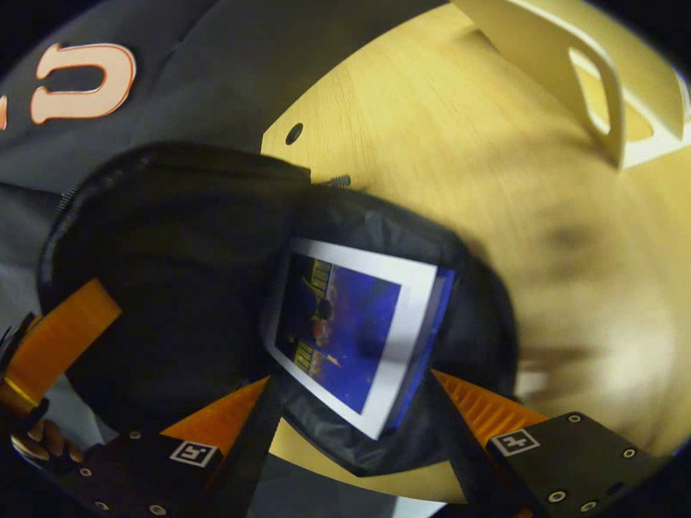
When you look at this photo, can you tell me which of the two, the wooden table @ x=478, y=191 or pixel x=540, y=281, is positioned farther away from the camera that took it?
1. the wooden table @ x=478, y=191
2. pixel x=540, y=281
1.
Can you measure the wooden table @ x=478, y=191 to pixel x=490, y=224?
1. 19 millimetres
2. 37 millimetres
2.
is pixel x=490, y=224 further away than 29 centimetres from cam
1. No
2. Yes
1.
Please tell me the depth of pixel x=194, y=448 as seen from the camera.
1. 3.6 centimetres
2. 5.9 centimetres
2.
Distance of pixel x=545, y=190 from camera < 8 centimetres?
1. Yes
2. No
2.
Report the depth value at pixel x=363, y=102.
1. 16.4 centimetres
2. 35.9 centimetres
2.
